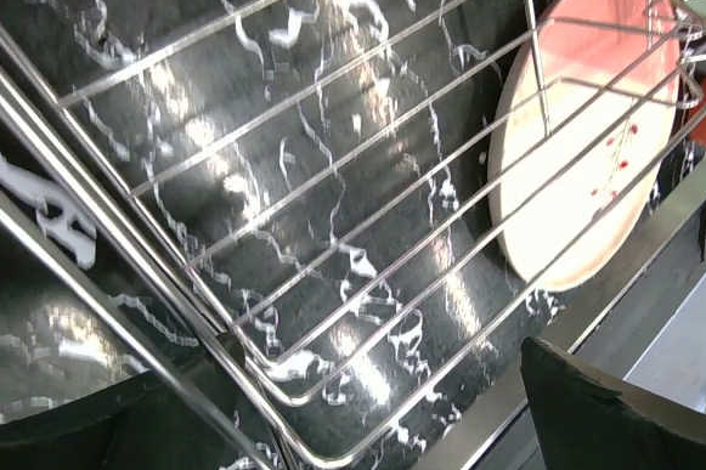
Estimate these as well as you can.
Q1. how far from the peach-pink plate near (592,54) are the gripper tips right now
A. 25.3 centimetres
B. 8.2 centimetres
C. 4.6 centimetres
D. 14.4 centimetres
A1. A. 25.3 centimetres

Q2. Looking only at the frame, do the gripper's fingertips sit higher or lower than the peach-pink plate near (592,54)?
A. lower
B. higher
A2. A. lower

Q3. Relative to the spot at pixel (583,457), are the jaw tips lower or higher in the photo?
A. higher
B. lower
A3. A. higher

